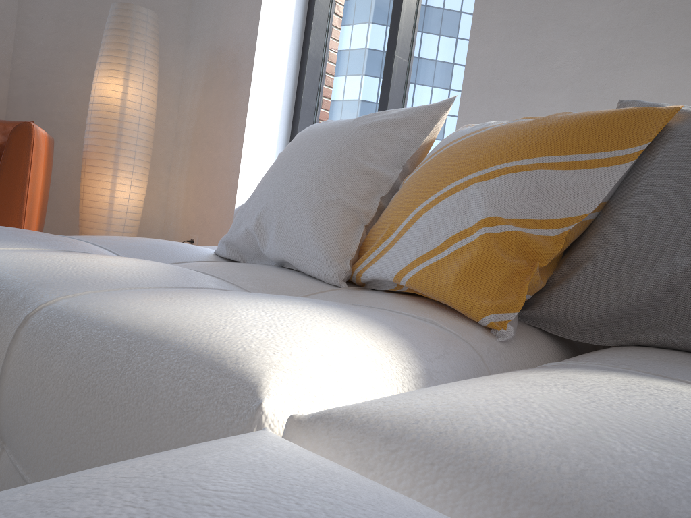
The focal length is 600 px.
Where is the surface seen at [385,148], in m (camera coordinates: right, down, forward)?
(0.09, -0.24, 1.27)

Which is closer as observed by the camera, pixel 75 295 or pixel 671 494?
pixel 671 494

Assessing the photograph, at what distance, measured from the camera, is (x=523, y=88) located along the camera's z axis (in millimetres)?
2248

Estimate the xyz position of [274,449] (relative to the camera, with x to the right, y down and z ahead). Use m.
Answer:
(-0.04, 0.10, 0.30)

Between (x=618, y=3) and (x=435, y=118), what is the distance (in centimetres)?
119

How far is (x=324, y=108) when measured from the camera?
11.5 ft

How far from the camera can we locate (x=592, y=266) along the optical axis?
0.91m

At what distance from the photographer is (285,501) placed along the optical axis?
227 mm

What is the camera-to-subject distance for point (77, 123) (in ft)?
11.8

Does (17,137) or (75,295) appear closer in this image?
(75,295)

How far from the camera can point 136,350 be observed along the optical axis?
1.85ft

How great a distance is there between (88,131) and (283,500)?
331cm

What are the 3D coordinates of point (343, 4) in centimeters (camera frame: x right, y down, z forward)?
(-1, -147, 346)

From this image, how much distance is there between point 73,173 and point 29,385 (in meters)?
3.32

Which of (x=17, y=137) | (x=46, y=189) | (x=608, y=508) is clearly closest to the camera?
(x=608, y=508)

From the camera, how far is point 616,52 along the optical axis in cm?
204

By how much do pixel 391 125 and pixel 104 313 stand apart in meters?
0.81

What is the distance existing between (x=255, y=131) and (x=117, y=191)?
80 centimetres

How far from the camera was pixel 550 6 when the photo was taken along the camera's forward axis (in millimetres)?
2200

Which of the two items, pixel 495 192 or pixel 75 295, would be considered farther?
pixel 495 192

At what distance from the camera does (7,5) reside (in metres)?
3.49

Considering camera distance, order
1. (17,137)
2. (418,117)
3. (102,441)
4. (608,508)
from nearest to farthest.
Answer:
(608,508) → (102,441) → (418,117) → (17,137)

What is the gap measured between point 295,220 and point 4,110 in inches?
123
